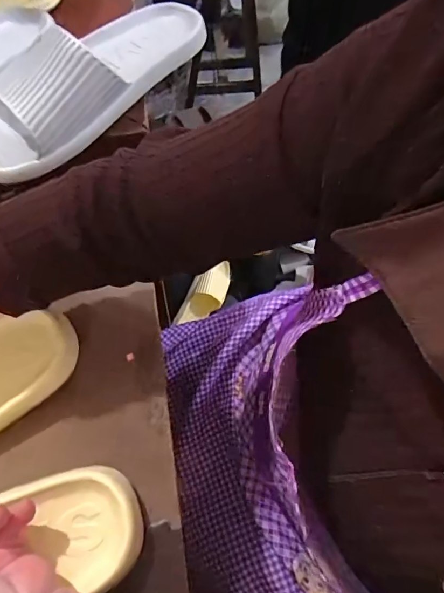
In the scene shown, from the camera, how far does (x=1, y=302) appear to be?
29.0 cm

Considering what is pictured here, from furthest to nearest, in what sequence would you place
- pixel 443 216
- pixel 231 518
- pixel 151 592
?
pixel 231 518
pixel 151 592
pixel 443 216

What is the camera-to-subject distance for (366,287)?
227 millimetres

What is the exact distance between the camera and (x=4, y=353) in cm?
34.2

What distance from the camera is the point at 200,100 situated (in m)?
1.419

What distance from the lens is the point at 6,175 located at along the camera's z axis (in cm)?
35.6

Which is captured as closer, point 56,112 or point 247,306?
point 56,112

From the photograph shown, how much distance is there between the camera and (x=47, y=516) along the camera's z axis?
309 mm

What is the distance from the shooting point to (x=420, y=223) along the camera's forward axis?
7.32 inches

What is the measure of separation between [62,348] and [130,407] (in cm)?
7.4

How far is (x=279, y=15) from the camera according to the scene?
1679 millimetres

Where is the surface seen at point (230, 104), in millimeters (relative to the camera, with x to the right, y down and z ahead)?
(18, -654, 1446)

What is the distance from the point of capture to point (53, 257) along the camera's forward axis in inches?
11.10

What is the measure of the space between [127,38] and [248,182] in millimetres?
303

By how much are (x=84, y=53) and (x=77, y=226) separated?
0.552 ft

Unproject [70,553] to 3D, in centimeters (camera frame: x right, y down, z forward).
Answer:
(-10.9, 17.9, 30.1)

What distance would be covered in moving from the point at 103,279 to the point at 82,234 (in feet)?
0.140

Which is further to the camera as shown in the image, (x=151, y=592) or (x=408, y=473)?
(x=151, y=592)

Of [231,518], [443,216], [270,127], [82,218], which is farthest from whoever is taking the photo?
[231,518]

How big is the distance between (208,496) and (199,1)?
1.567 meters

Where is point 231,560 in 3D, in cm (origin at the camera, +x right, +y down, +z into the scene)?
(0.6, 29.4, 49.5)

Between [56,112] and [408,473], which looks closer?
[408,473]

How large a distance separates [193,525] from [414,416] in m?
0.374
